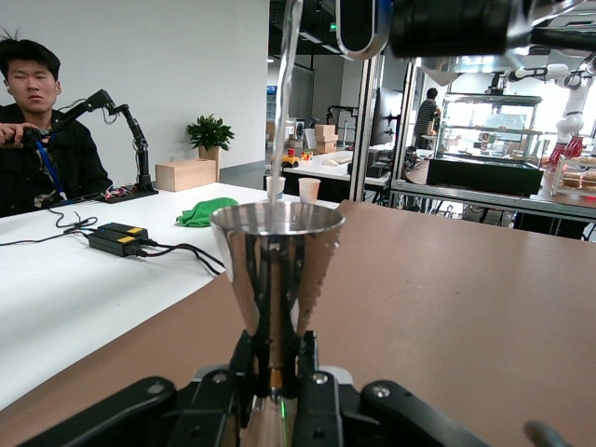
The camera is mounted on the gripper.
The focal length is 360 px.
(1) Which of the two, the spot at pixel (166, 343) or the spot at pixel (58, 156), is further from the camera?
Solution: The spot at pixel (58, 156)
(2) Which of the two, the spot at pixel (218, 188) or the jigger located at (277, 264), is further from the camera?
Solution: The spot at pixel (218, 188)
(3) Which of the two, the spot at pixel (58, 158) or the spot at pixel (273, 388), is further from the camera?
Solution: The spot at pixel (58, 158)
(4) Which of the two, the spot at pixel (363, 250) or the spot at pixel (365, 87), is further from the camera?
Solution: The spot at pixel (365, 87)
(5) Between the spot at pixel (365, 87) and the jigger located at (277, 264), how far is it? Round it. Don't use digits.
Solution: One hundred seventeen centimetres
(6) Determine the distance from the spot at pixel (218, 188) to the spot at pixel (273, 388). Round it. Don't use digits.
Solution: One hundred thirty centimetres
